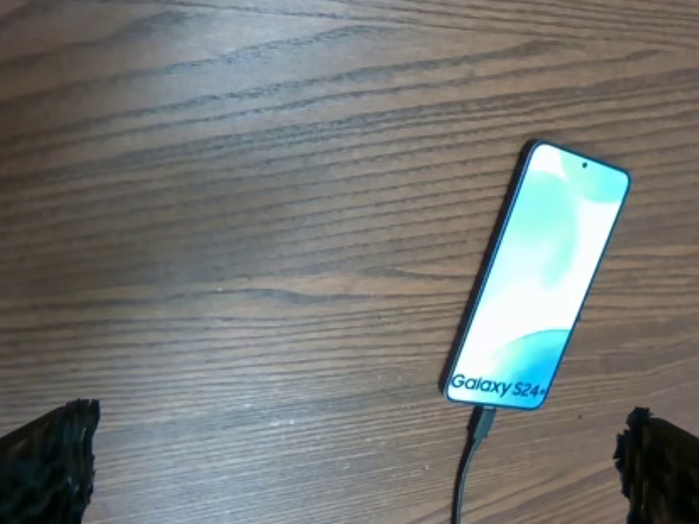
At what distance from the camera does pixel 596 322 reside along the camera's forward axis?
13.87 inches

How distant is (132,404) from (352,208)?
0.471 feet

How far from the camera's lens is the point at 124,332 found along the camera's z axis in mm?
259

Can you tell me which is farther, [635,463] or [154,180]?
[154,180]

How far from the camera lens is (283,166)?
0.258 m

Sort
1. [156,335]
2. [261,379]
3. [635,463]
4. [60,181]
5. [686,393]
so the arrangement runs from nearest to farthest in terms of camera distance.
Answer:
[635,463], [60,181], [156,335], [261,379], [686,393]

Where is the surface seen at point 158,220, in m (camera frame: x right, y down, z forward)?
(-0.085, -0.019, 0.248)

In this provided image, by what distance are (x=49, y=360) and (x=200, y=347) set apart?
2.58 inches

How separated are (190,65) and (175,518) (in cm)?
23.1

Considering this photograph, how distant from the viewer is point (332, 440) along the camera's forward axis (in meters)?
0.315

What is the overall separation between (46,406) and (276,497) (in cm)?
13.2

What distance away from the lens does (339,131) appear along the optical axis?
26.2 cm

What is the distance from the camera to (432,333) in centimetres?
31.4

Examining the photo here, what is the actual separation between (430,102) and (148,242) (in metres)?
0.150

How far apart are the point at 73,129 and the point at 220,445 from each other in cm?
17.1

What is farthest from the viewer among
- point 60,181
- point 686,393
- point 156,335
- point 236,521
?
point 686,393

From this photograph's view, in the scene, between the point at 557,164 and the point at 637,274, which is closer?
the point at 557,164

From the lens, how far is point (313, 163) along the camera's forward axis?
0.262 m

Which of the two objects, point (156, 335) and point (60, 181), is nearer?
point (60, 181)

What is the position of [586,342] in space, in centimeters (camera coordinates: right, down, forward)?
(15.5, 5.2, 35.5)

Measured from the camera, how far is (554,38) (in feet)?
0.923

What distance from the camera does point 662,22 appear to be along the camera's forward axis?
0.982 feet

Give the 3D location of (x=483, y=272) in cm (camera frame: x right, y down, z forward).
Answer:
(7.6, 0.6, 31.1)
